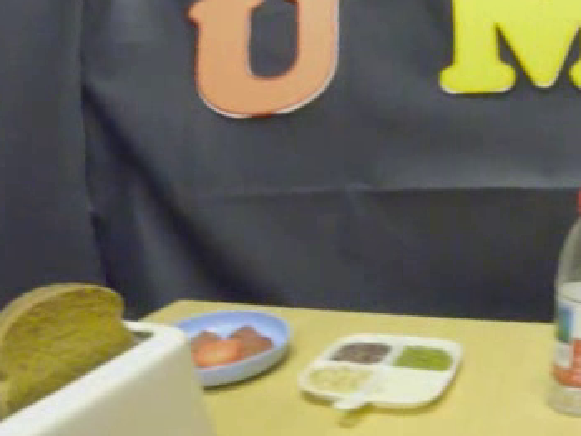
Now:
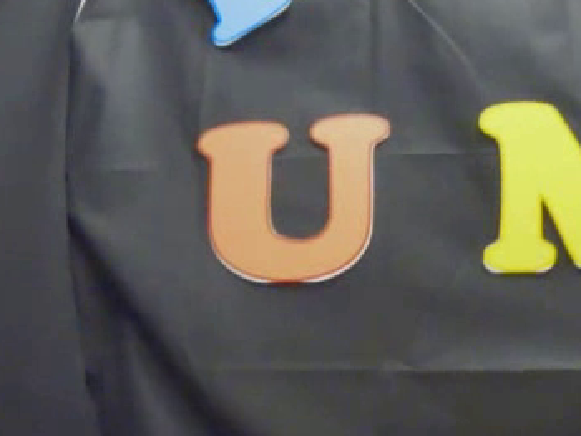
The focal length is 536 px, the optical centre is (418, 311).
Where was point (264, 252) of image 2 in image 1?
[242, 91]
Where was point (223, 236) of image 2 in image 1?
[207, 82]
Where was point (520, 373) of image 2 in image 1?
[478, 193]
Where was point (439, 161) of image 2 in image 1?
[396, 1]
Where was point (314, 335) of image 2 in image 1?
[284, 163]
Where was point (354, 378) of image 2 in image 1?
[319, 201]
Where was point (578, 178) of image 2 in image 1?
[531, 4]
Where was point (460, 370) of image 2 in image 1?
[418, 189]
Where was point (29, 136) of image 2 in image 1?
[48, 28]
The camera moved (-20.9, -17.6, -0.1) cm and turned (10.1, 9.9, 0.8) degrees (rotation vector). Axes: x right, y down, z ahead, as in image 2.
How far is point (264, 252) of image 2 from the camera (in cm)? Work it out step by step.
Same point in image 1: (242, 91)
Lens distortion: too large to triangulate
Depth by eye ≈ 81.7 cm
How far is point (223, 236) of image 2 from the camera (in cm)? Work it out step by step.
Same point in image 1: (207, 82)
Lens distortion: too large to triangulate
Depth by eye ≈ 81.6 cm
